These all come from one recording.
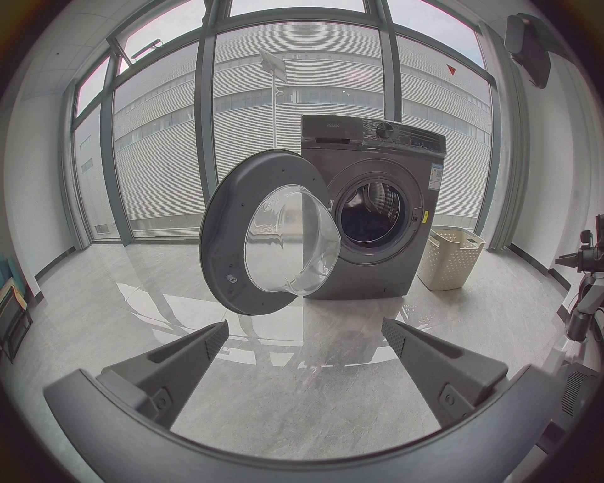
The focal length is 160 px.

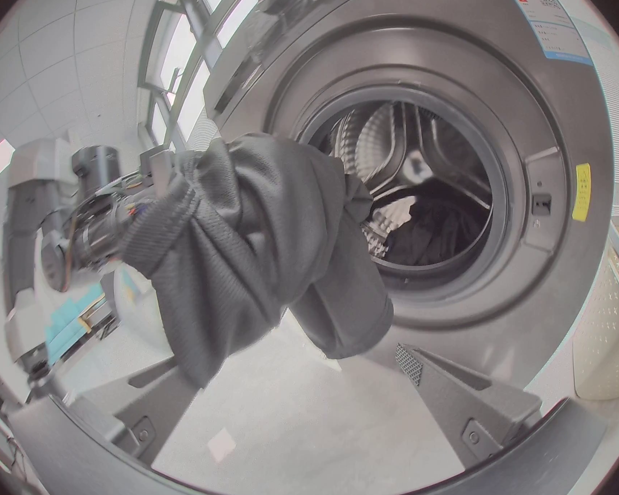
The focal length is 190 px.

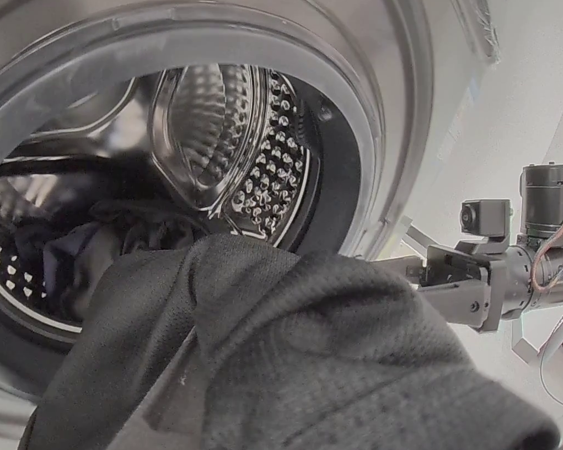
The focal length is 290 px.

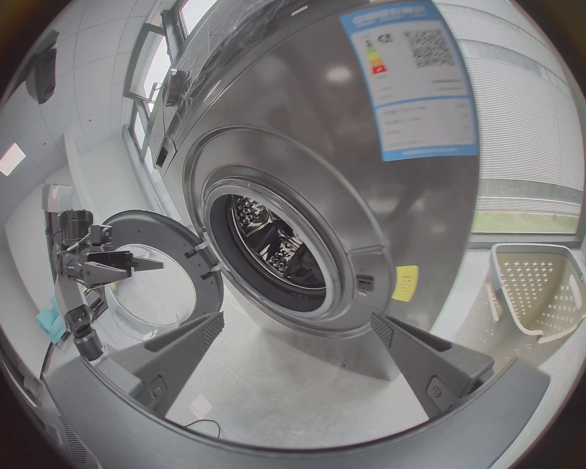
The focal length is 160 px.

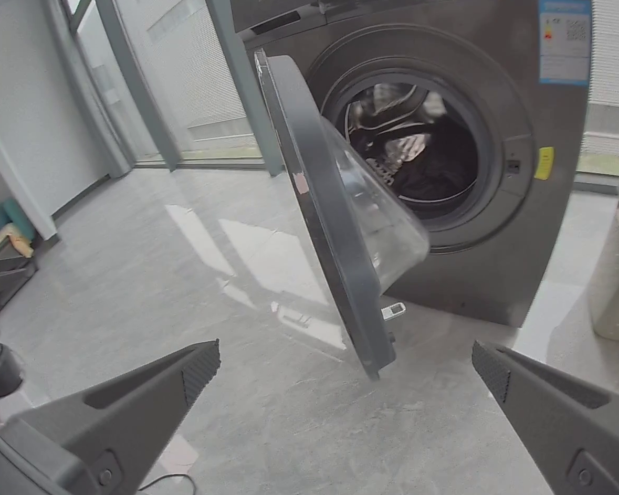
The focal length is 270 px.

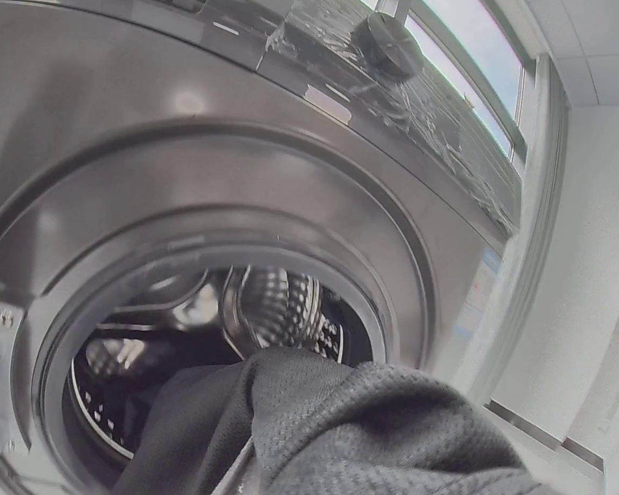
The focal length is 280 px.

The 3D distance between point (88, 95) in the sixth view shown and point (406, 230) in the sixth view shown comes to 0.246 meters.
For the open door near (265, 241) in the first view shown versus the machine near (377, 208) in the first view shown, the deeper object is the machine.
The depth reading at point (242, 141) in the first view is 1.151 meters.
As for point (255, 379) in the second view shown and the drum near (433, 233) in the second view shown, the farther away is point (255, 379) in the second view shown.
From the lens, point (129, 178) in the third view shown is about 0.376 meters away.
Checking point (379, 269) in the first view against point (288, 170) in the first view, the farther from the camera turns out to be point (379, 269) in the first view.
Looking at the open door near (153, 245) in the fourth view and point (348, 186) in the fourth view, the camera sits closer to point (348, 186) in the fourth view.
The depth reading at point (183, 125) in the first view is 1.047 meters.
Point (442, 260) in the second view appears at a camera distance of 0.298 meters.
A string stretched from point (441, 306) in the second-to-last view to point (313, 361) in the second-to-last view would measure 0.370 meters.
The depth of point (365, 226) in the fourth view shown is 0.135 meters.
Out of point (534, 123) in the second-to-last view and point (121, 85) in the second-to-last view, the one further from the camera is point (121, 85) in the second-to-last view.
